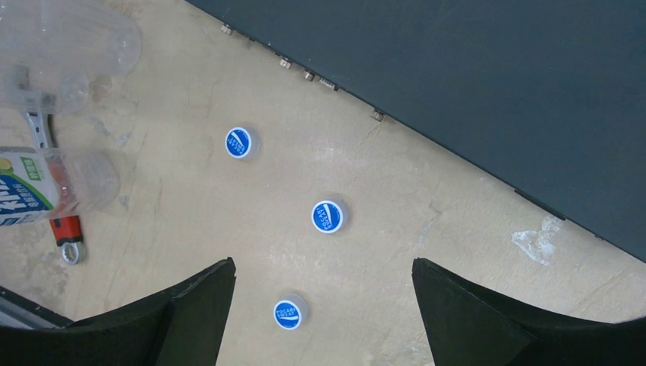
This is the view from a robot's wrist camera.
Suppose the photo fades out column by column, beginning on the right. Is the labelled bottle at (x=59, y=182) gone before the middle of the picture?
no
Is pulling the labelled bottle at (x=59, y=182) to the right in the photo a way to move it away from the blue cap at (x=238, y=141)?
no
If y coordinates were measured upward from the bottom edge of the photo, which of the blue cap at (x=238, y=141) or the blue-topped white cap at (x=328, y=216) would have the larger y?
the blue cap
